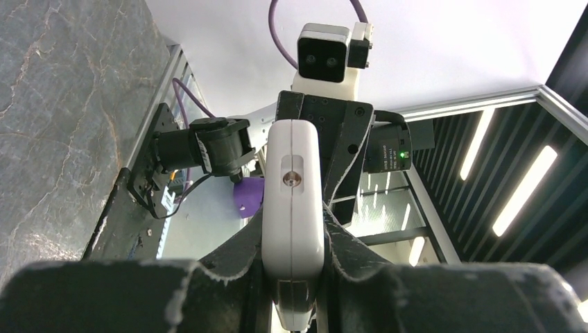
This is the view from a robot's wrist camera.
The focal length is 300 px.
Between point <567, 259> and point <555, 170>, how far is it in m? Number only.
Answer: 0.756
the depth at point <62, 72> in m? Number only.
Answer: 0.313
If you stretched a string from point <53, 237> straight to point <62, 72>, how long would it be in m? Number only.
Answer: 0.172
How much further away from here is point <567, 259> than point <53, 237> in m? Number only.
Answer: 2.202
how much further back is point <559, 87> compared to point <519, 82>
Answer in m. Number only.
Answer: 1.334
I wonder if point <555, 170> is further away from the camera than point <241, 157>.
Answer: Yep.
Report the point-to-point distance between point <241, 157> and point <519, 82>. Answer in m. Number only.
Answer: 0.817
